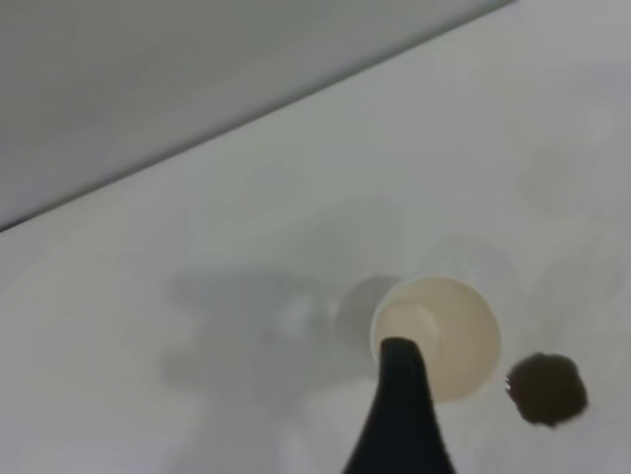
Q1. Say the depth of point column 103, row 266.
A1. Point column 103, row 266 sits about 52.6 centimeters away.

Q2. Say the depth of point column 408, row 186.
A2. Point column 408, row 186 sits about 54.9 centimeters away.

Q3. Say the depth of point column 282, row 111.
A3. Point column 282, row 111 sits about 55.4 centimeters away.

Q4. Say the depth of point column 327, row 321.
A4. Point column 327, row 321 sits about 52.7 centimeters away.

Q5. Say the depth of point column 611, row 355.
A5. Point column 611, row 355 sits about 53.4 centimeters away.

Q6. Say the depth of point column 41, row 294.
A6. Point column 41, row 294 sits about 52.0 centimeters away.

